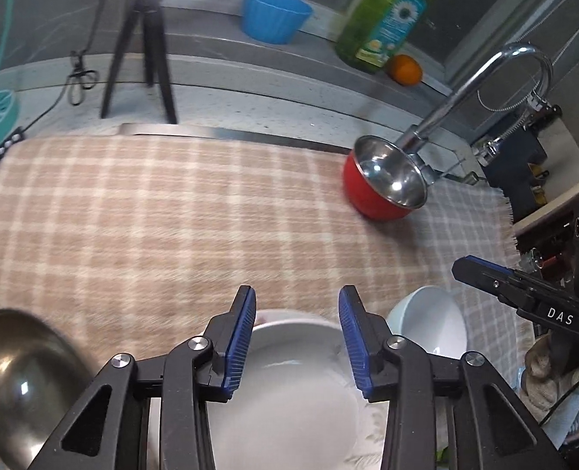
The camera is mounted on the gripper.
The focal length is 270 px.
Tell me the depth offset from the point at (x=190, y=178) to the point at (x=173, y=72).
6.3 centimetres

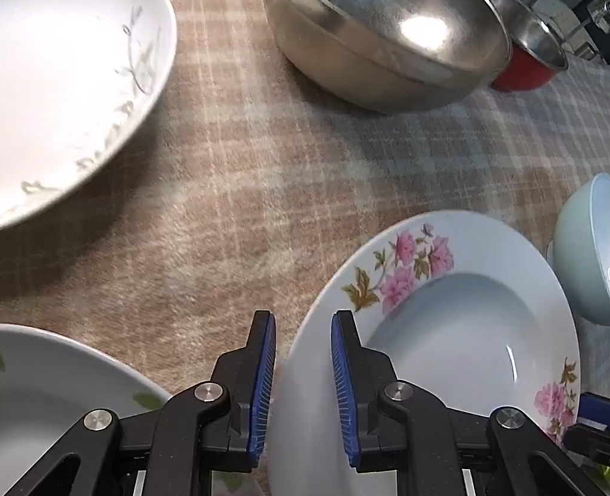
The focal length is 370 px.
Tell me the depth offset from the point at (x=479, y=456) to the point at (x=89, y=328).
6.3 centimetres

